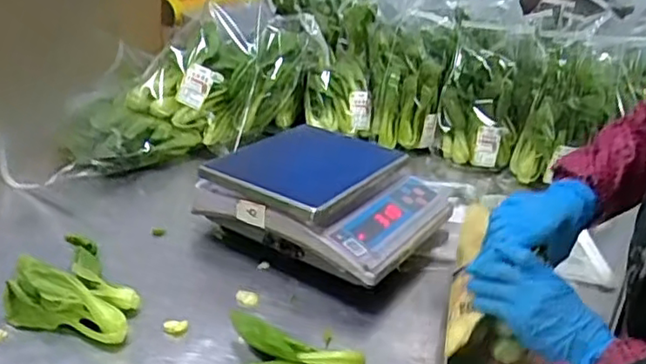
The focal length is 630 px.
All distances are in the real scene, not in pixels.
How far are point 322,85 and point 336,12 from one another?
0.245 metres

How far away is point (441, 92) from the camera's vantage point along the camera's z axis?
1270mm

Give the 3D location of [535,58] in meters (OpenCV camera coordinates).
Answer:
(0.438, -0.254, 1.288)

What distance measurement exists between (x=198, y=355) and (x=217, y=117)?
51.9 centimetres

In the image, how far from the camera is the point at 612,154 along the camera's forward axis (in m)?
0.819

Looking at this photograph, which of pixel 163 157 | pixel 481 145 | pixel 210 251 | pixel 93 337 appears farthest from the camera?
pixel 481 145

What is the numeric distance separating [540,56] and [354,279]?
0.733 meters

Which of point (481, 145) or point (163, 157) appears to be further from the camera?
point (481, 145)

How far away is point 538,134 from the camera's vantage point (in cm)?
123.2

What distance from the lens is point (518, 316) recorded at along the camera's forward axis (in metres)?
0.642

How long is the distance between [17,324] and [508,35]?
1074 mm

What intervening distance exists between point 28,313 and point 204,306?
20.4 cm

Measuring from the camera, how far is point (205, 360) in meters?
0.705

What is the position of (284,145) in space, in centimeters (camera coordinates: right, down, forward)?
(-6.2, -5.8, 99.6)

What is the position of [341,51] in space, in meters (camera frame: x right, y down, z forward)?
(0.040, -0.281, 1.351)

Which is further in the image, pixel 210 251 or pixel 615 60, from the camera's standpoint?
pixel 615 60

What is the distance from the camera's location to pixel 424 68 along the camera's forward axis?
4.155ft

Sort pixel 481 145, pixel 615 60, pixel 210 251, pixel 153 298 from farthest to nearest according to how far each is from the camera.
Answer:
1. pixel 615 60
2. pixel 481 145
3. pixel 210 251
4. pixel 153 298

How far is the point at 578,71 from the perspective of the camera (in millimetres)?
1300

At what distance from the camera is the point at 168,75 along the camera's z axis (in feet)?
3.605

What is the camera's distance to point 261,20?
4.018ft

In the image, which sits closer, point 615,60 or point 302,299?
point 302,299

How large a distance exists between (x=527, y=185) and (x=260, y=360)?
2.456 ft
